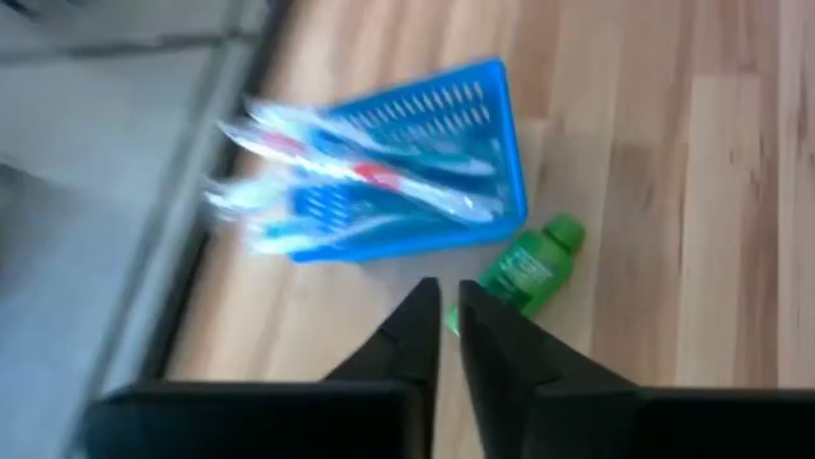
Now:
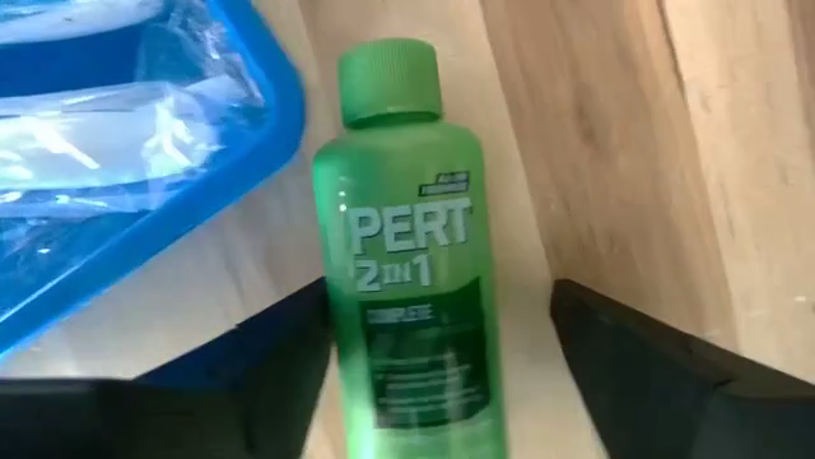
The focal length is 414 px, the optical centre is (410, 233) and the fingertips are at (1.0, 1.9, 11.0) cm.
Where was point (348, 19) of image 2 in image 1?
[560, 199]
